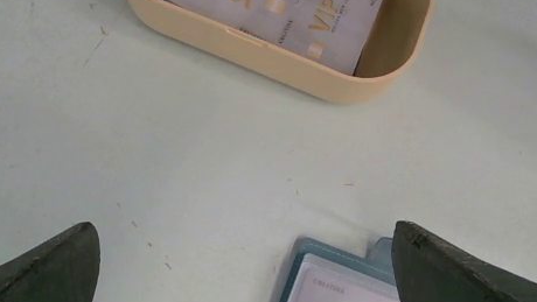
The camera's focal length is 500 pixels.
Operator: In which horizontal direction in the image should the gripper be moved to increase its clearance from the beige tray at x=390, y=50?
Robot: left
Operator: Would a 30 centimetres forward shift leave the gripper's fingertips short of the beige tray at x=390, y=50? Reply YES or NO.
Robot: NO
